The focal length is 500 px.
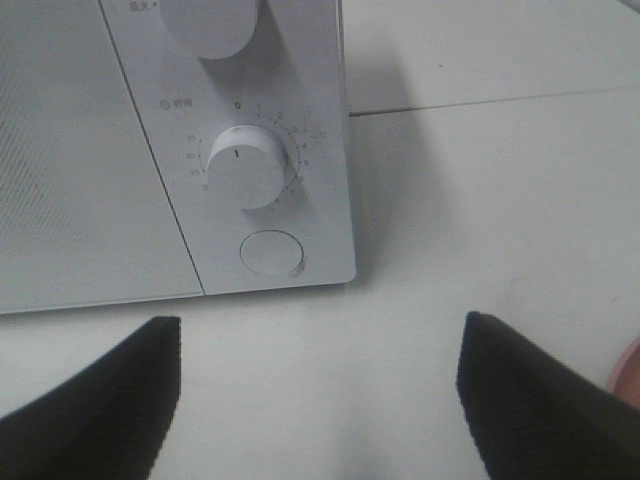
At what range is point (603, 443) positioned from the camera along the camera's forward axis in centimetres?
6.8

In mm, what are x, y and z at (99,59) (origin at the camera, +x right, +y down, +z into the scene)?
(-94, -69, 216)

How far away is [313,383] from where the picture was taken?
265 mm

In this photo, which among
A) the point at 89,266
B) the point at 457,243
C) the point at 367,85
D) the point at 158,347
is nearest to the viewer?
the point at 158,347

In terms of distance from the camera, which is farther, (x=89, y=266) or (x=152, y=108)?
(x=89, y=266)

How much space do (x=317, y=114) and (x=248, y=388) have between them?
0.15m

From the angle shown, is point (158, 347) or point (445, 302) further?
point (445, 302)

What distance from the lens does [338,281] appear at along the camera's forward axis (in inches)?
11.75

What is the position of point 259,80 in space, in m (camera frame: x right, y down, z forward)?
(-0.027, -0.062, 0.220)

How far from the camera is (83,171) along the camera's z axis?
0.823 feet

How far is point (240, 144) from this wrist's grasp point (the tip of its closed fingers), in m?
0.13

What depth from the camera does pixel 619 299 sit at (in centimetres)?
29.0

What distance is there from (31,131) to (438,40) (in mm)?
543

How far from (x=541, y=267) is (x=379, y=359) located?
4.91 inches

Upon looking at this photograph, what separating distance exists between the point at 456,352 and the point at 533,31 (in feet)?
1.72

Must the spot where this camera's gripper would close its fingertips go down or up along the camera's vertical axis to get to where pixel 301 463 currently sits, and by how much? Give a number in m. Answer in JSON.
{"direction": "down", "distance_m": 0.081}

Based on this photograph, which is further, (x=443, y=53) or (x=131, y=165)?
(x=443, y=53)

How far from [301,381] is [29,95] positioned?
191 millimetres

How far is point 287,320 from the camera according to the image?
0.30 metres

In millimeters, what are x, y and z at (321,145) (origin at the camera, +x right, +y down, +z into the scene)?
(1, -36, 241)

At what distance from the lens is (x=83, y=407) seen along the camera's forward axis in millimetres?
77

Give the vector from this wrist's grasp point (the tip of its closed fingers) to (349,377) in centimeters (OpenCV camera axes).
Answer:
(1.6, 5.2, 14.6)

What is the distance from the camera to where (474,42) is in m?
0.64

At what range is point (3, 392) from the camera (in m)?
0.28

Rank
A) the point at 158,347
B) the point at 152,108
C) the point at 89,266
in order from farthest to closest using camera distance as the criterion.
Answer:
the point at 89,266 > the point at 152,108 > the point at 158,347

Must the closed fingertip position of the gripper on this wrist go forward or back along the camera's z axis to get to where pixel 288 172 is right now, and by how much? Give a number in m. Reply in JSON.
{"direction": "forward", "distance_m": 0.129}

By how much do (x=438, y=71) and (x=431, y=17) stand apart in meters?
0.20
